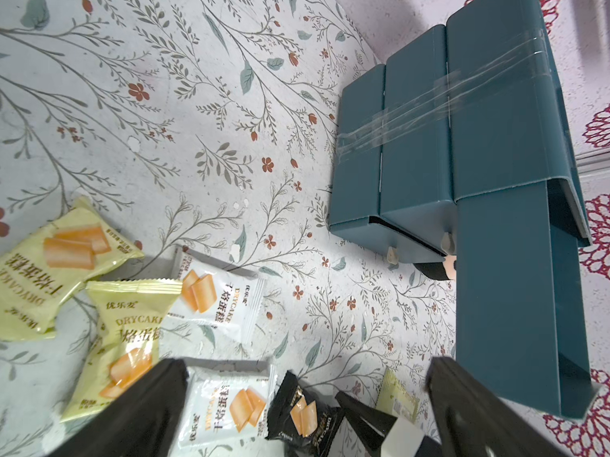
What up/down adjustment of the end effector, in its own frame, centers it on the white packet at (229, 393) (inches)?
Move the gripper 4.9 in down.

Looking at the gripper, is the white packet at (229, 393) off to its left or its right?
My answer: left.

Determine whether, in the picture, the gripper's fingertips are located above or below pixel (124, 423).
The gripper's fingertips appear above pixel (124, 423) in the picture.

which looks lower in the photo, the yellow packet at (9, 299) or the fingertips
The fingertips are lower in the photo.

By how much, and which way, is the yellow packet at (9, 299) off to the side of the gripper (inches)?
Maybe 6.3 in left.

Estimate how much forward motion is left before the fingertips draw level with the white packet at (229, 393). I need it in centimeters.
Something like 7.1 cm.

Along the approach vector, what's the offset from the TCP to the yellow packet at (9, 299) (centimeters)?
Something like 4.7 cm.

